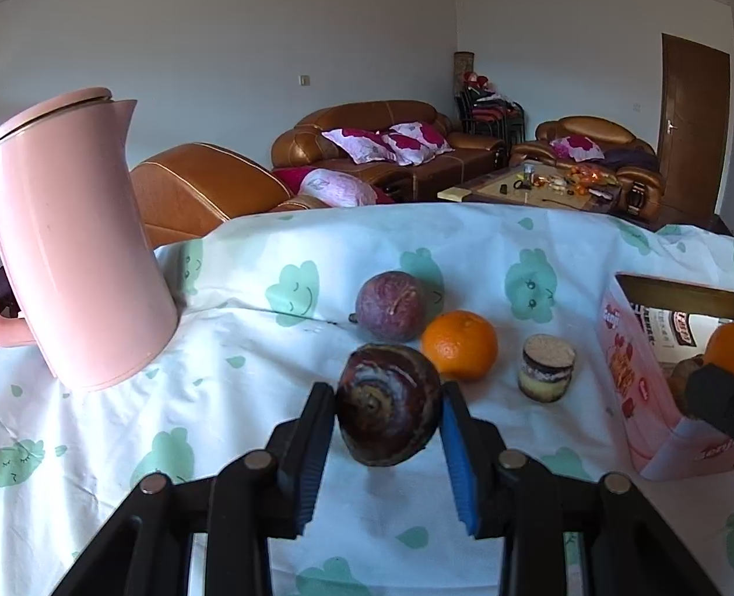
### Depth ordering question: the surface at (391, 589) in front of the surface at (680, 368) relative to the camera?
yes

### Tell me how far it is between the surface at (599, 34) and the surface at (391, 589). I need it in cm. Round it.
473

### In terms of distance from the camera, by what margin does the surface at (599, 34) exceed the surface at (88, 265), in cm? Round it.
235

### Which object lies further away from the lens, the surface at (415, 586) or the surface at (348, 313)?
surface at (348, 313)

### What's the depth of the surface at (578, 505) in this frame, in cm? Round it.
6

